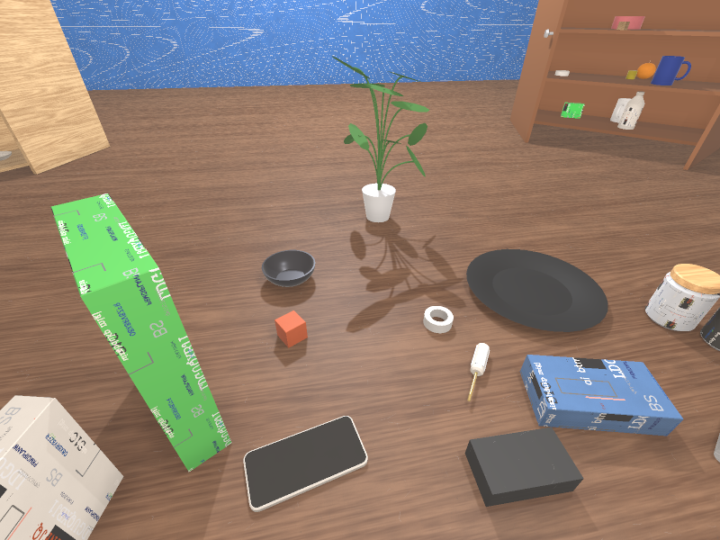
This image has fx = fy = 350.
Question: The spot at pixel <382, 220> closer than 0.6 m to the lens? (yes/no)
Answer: no

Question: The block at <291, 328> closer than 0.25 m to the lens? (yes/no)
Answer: no

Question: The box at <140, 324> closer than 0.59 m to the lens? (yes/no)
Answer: yes

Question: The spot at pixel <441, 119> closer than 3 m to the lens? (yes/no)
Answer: yes

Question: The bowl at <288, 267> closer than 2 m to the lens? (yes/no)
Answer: yes

